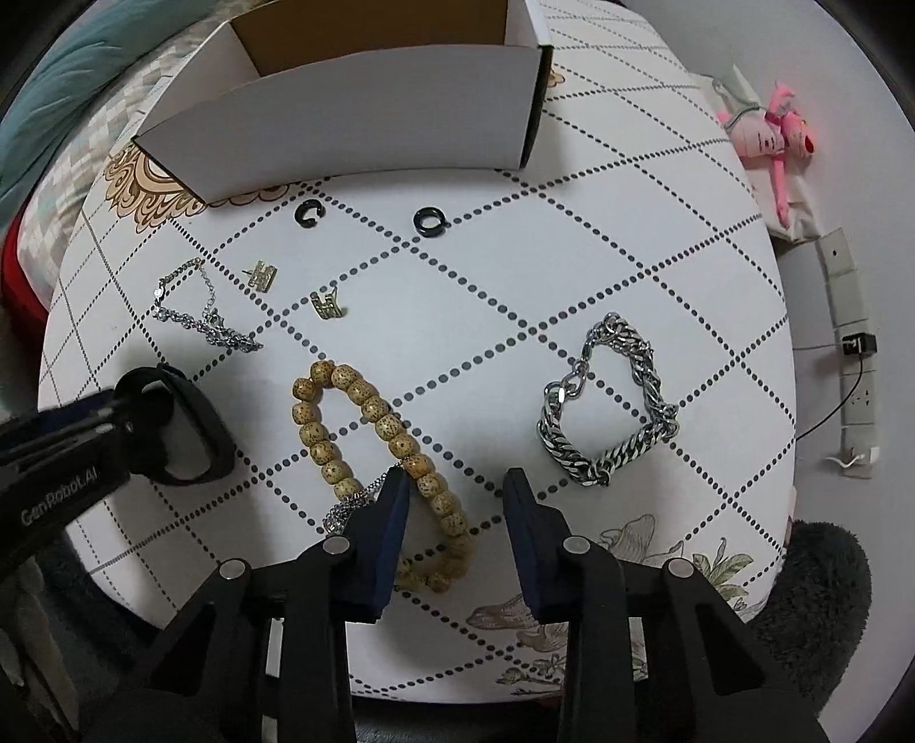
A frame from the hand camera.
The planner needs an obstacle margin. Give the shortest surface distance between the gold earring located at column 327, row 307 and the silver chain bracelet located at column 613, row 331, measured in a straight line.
around 85 millimeters
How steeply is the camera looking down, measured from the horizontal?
around 82 deg
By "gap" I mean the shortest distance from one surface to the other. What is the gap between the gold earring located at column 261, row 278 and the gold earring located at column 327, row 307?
around 23 millimeters
